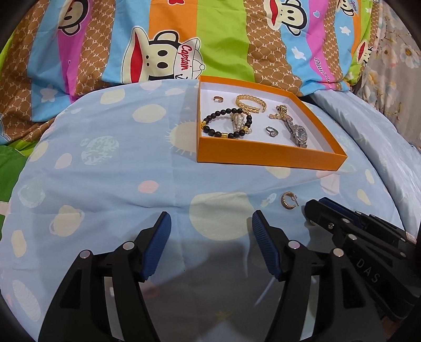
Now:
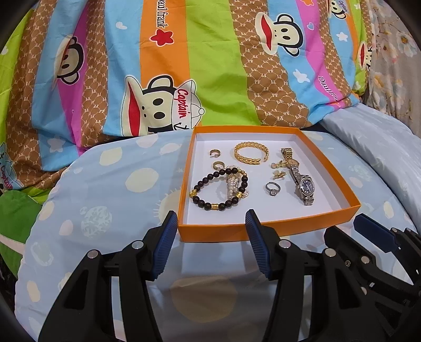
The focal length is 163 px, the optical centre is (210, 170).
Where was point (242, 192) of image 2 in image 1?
[247, 128]
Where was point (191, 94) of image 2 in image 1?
[195, 50]
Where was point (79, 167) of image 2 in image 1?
[77, 108]
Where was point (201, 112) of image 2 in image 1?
[201, 67]
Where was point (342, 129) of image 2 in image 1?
[330, 104]
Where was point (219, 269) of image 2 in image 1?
[234, 186]
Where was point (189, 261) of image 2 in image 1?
[204, 179]
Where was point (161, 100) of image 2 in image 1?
[165, 52]
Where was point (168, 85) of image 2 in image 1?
[174, 40]
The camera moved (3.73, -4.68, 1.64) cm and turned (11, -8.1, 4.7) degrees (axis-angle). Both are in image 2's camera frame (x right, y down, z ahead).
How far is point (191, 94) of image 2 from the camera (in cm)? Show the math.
Match in image 1: (195, 50)
Lens distortion: too large to triangulate
Depth: about 37.4 cm
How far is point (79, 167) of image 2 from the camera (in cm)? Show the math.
Match in image 1: (77, 108)
Lens distortion: too large to triangulate
Depth: about 25.0 cm
